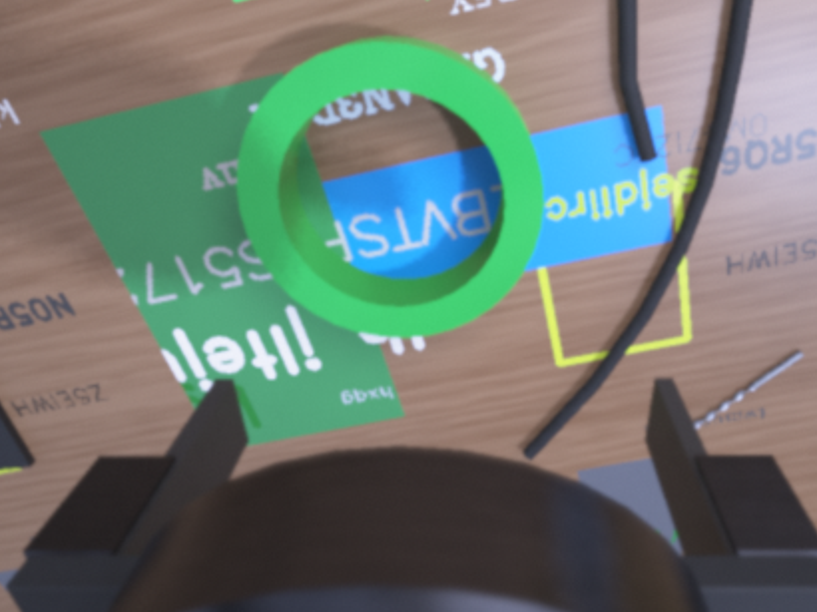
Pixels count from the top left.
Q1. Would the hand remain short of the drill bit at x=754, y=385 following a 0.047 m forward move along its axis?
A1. Yep

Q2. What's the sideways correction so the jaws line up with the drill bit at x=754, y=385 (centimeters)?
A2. Right 12.8 cm

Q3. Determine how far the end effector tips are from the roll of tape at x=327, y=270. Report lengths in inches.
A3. Approximately 4.1 in

